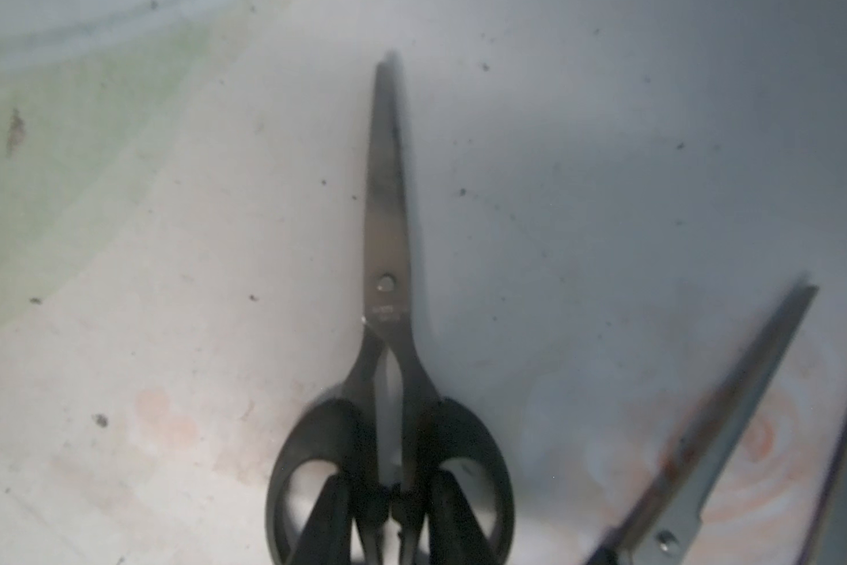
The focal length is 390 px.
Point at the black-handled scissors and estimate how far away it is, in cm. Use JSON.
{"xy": [445, 432], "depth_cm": 8.8}
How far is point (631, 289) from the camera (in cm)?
8.9
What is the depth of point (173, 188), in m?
0.085
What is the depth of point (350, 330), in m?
0.091
